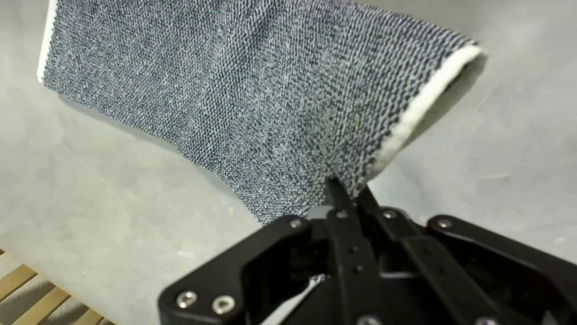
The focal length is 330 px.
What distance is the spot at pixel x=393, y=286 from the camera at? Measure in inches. 3.6 inches
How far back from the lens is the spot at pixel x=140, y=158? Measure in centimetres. 38.4 centimetres
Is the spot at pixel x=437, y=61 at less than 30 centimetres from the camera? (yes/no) Yes
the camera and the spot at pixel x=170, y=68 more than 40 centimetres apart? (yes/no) No
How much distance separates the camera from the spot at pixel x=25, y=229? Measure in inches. 17.9 inches
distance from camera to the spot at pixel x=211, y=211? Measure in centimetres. 38.3 centimetres
